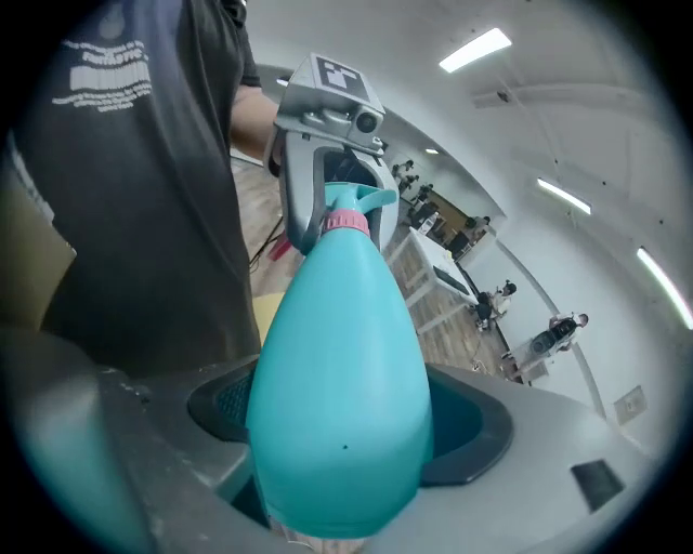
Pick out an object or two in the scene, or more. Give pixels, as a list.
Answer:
- spray bottle [341, 358]

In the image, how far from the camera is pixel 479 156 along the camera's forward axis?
9.902 ft

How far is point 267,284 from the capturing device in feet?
5.05

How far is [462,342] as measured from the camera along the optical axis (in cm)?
237.2

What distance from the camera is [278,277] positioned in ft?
5.41

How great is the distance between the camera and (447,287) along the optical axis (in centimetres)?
129.2

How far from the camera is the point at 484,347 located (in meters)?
2.60

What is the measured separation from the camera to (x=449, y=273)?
4.866ft

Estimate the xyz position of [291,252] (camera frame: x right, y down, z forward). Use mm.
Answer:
(-651, -294, 1980)

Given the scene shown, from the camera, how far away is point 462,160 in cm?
327.4

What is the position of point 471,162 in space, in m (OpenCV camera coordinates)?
(3.442, -3.067, 3.228)
